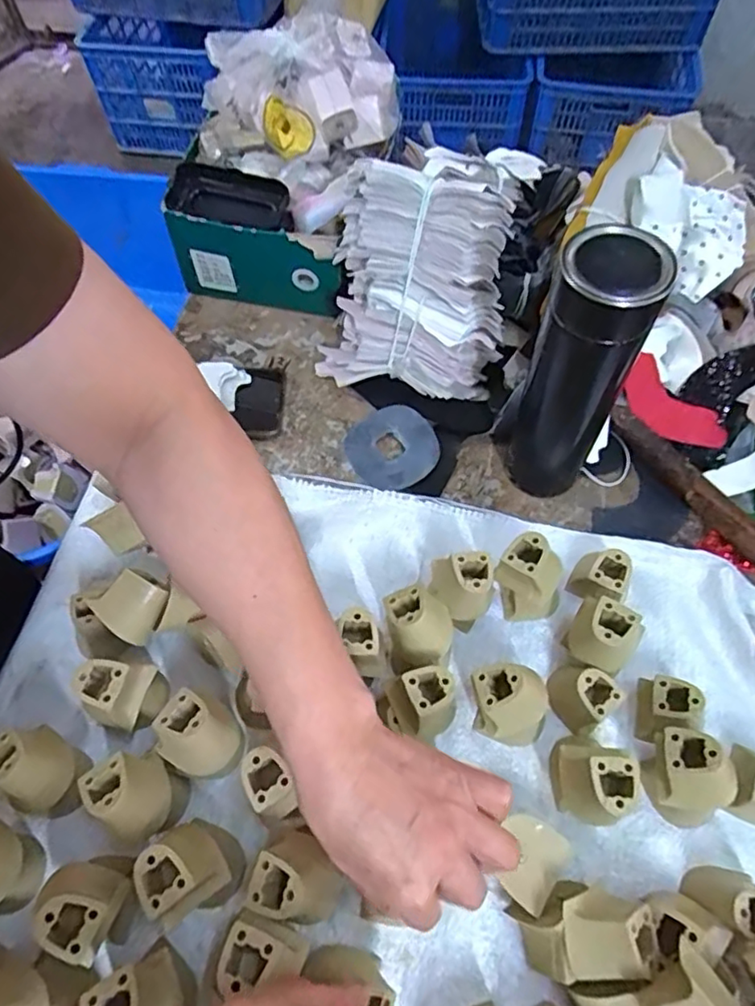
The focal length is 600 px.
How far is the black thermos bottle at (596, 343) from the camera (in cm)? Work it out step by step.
Endpoints: (644, 230), (515, 485)
Physical size ≈ 20.5 cm
Apparent size = sqrt((644 - 515)^2 + (485 - 230)^2) = 286 px
Distance = focal length * physical size / apparent size = 600 * 20.5 / 286 = 43.0 cm
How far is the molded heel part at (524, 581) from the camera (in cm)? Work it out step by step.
Endpoints: (528, 531), (528, 620)
Physical size ≈ 6.6 cm
Apparent size = 620 - 531 = 89 px
Distance = focal length * physical size / apparent size = 600 * 6.6 / 89 = 44.5 cm
